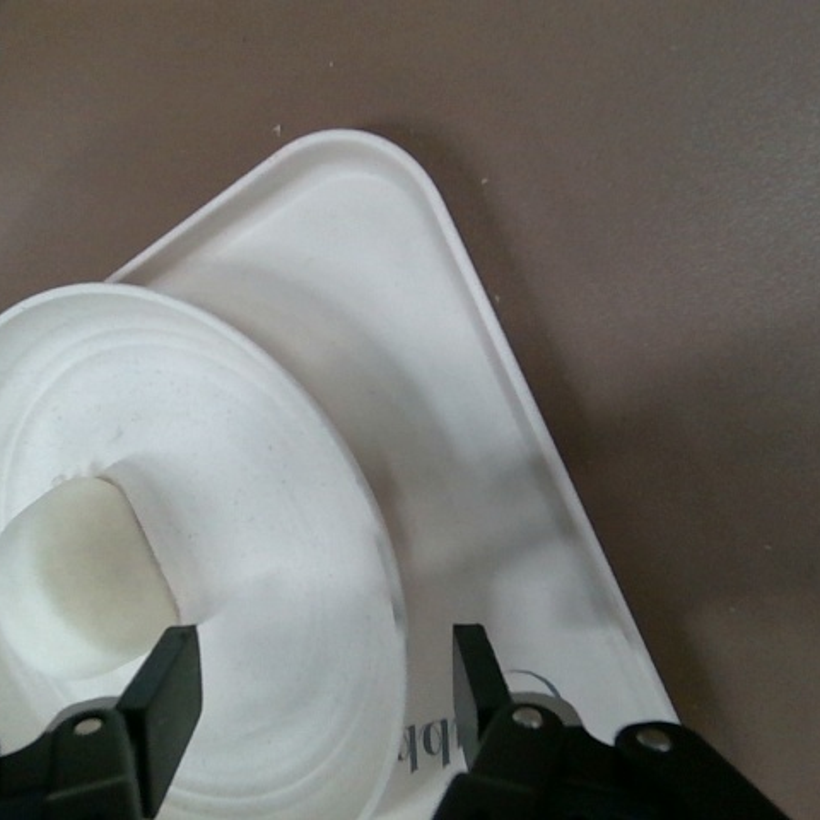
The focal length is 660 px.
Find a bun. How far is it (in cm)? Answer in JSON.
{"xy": [76, 566], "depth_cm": 20.0}
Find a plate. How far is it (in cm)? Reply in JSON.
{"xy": [246, 480], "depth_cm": 20.9}
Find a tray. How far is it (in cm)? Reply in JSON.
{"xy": [381, 257], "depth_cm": 18.1}
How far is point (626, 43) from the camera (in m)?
0.153
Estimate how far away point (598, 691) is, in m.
0.175
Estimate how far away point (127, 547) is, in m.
0.216
